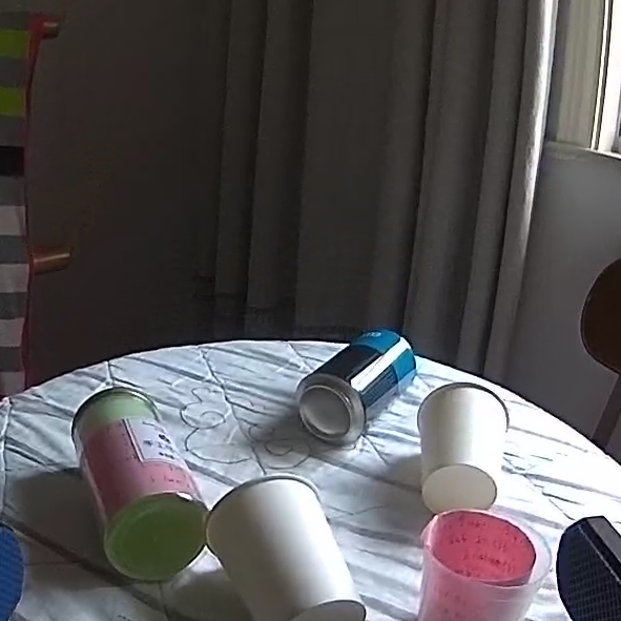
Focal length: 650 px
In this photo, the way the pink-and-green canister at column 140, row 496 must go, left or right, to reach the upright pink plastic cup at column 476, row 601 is right.
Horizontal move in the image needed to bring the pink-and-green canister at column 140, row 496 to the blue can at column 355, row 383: right.
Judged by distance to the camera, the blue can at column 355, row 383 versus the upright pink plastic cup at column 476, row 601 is farther.
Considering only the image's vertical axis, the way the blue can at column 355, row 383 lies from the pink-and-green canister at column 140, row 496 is up.
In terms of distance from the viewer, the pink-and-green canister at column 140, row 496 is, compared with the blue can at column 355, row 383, closer.
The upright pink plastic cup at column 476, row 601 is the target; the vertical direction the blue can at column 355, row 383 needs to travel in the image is down.
